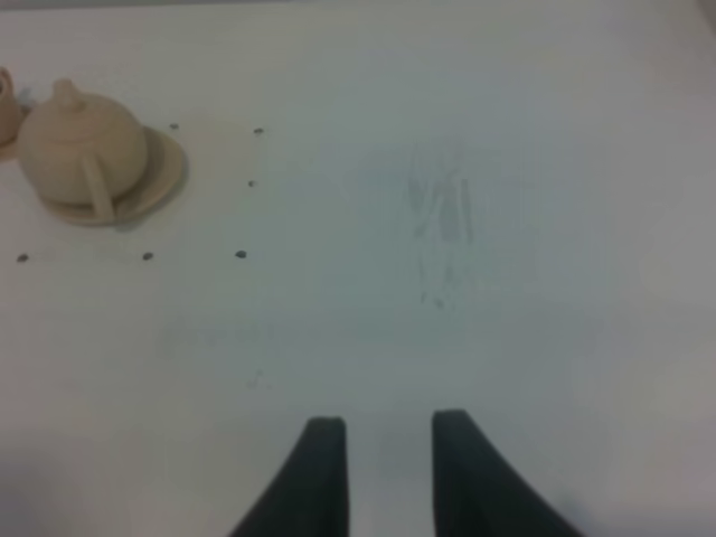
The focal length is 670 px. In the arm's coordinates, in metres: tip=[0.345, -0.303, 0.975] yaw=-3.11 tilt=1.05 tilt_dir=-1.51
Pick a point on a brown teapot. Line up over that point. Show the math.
Brown teapot: pixel (82, 151)
Going straight down, the gripper lands: below the image
Gap right in the image: about -0.199 m
Gap up in the image: about 0.297 m
Image right, in the arm's axes = (cos(yaw), sin(yaw)) = (cos(-3.11), sin(-3.11)) = (-1.000, -0.032)
Image up, in the arm's axes = (-sin(yaw), cos(yaw)) = (0.032, -1.000)
Move = gap right * image right + gap up * image up = -0.199 * (-1.000, -0.032) + 0.297 * (0.032, -1.000) = (0.209, -0.291) m
New position = tip + move = (0.345, -0.303) + (0.209, -0.291) = (0.554, -0.594) m
Distance to move = sqrt(0.209^2 + (-0.291)^2) = 0.358 m
Lined up already (within 0.02 m)? 0.358 >= 0.02, so no
